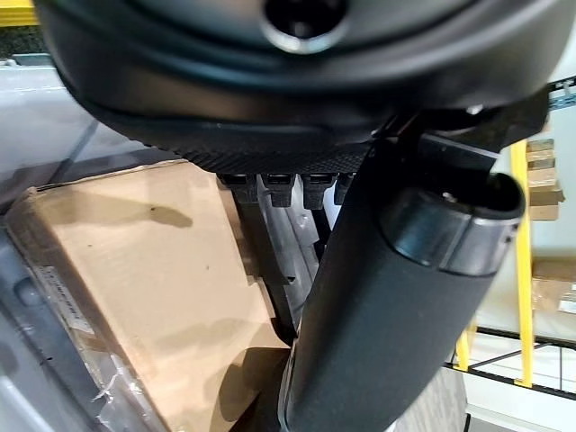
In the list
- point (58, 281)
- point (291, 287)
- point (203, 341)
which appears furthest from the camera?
point (291, 287)

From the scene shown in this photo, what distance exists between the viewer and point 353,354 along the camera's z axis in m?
0.063

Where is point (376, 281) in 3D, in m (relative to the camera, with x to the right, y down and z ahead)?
(0.015, 0.011, 0.055)

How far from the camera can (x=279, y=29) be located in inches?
1.56

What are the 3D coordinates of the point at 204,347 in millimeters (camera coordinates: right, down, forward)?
(-103, 128, 291)

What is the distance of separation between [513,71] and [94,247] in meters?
0.274

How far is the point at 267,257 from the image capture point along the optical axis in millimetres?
316

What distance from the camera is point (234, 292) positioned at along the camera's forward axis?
320 millimetres

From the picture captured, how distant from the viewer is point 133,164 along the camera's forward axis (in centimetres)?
26.0

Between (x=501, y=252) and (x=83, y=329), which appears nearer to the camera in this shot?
(x=501, y=252)

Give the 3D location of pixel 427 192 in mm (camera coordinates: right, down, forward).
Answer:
(22, -6, 48)

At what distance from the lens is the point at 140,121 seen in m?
0.053

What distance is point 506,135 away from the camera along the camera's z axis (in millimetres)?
52

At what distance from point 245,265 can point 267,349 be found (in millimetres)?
108

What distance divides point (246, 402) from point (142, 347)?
13.7cm

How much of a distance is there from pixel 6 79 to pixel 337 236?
183 mm

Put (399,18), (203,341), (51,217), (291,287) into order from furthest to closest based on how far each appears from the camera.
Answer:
(291,287)
(203,341)
(51,217)
(399,18)

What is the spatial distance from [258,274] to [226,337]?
0.260 feet

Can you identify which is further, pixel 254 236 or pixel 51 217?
pixel 254 236

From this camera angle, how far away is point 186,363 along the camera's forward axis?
0.907ft

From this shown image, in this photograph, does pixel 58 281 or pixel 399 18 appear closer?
pixel 399 18

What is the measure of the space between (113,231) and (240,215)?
0.126 meters

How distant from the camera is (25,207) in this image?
8.04 inches
